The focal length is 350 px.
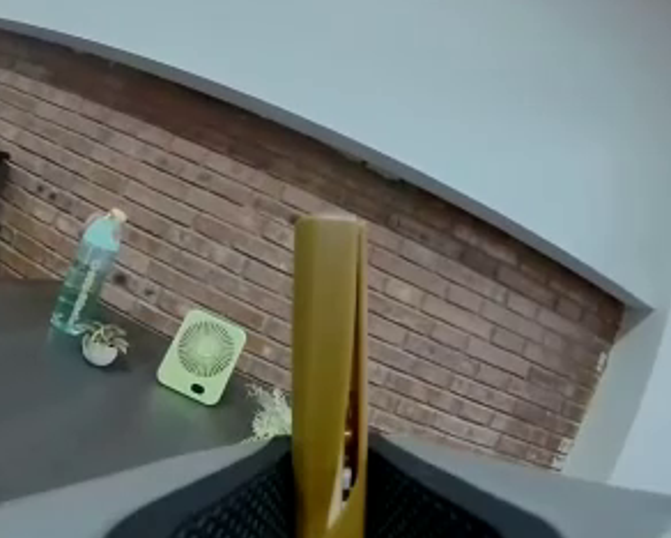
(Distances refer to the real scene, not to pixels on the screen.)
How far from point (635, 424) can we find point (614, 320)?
371 millimetres

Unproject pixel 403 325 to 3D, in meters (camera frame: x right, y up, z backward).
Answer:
(0.190, -0.159, -0.956)

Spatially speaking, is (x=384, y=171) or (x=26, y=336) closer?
(x=26, y=336)

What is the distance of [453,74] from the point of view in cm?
86.5

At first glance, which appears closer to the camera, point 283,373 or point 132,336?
point 132,336

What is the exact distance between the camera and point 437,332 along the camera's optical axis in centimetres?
96.3

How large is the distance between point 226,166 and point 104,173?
386 millimetres

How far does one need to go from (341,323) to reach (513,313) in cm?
105.2

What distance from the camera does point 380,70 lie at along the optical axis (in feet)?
2.795

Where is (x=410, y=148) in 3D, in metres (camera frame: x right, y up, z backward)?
(0.191, 0.309, -0.847)

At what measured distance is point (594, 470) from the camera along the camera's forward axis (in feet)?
2.795

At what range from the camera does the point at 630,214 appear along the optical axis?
0.888m

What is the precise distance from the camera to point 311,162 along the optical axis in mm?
964

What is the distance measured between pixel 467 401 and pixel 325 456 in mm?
1010

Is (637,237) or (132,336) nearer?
(132,336)

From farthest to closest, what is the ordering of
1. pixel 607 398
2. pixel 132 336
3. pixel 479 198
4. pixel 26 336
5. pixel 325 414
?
pixel 607 398 > pixel 479 198 > pixel 132 336 > pixel 26 336 > pixel 325 414

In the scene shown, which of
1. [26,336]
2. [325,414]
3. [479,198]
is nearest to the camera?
[325,414]

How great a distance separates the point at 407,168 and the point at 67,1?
1.239 meters

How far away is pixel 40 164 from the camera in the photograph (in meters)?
0.897

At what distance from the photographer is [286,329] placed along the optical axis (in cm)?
93.1

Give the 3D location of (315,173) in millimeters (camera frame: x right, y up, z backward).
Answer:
(-56, 272, -963)

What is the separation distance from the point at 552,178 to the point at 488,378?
616 mm

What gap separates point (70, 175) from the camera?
2.968ft
